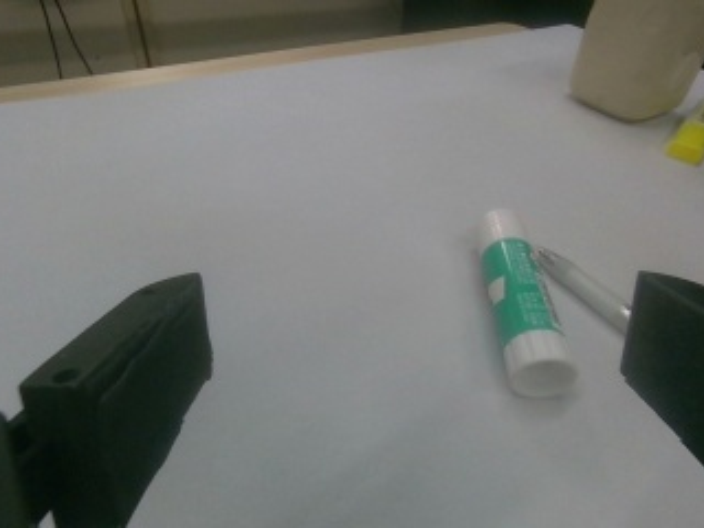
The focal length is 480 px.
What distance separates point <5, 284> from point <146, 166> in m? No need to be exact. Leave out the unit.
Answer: 0.11
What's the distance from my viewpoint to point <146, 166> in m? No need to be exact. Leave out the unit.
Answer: 0.30
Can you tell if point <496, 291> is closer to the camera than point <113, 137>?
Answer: yep
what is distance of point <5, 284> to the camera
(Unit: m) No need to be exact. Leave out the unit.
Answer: 0.22
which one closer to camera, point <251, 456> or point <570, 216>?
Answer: point <251, 456>
